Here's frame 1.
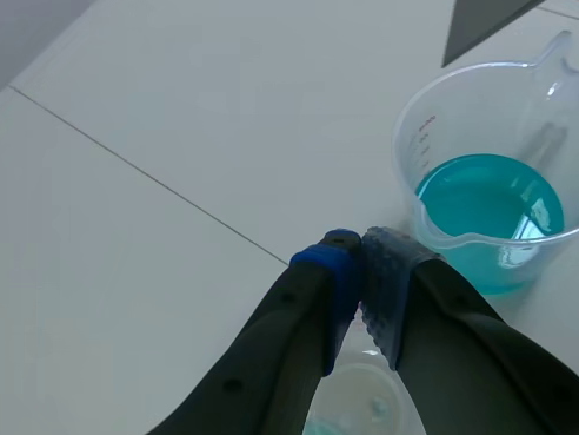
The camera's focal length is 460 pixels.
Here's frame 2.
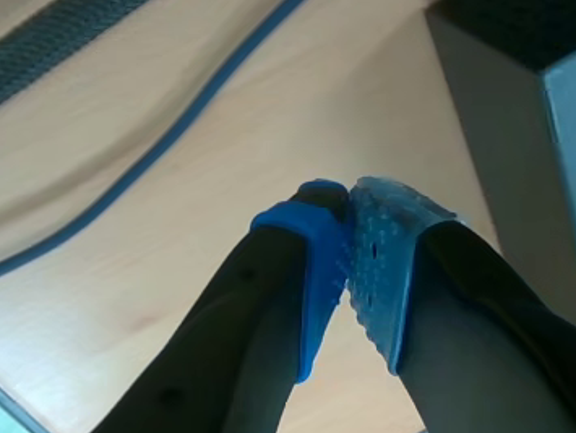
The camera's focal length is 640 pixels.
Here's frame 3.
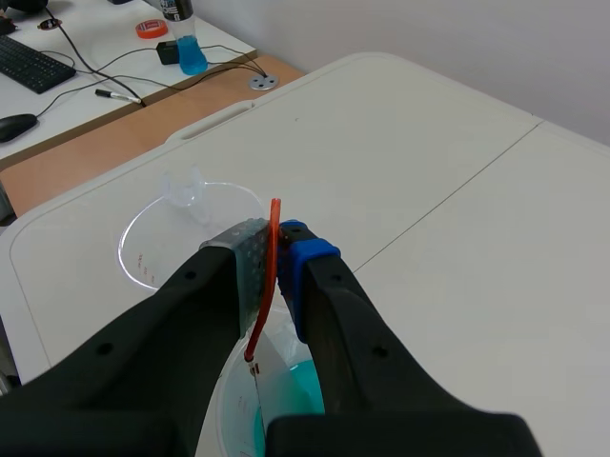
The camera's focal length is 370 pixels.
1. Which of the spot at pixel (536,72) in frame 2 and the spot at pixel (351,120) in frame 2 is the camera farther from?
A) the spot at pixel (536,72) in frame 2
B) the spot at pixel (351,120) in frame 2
B)
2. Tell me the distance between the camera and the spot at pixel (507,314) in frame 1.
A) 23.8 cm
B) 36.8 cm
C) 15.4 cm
A)
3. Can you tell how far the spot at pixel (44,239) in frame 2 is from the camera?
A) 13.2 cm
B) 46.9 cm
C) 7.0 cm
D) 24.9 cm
D)
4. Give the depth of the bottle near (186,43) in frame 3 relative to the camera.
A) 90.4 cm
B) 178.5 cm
A)
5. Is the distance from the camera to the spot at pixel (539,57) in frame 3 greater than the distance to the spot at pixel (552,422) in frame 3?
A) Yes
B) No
A)
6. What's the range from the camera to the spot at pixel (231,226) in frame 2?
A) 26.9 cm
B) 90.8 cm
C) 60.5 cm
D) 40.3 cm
A)
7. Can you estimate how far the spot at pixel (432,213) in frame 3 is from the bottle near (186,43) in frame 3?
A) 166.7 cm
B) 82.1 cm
B)
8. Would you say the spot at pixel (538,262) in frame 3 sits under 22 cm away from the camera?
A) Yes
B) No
B)
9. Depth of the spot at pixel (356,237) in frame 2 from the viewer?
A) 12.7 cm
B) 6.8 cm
A)
